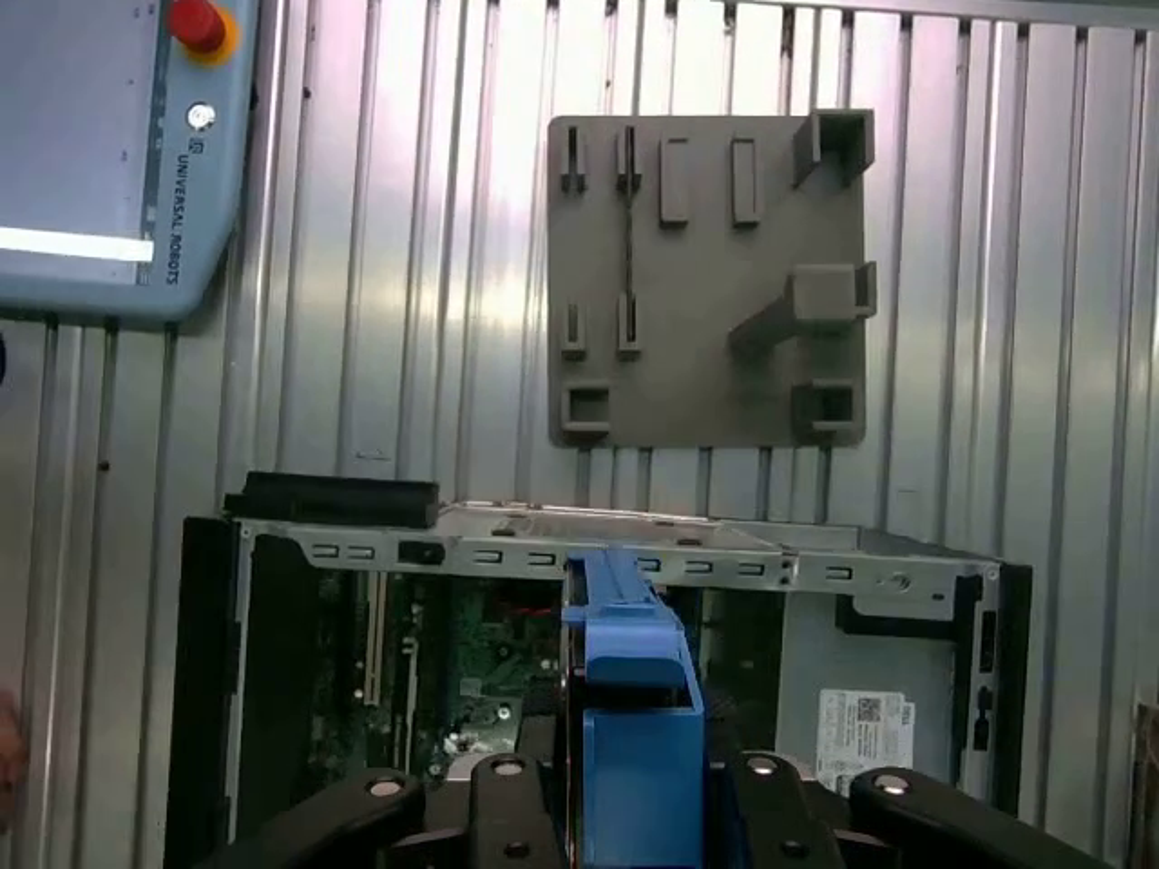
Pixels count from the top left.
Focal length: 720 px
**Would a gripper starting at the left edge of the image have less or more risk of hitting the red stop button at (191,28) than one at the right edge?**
more

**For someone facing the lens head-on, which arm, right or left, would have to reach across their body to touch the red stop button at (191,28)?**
left

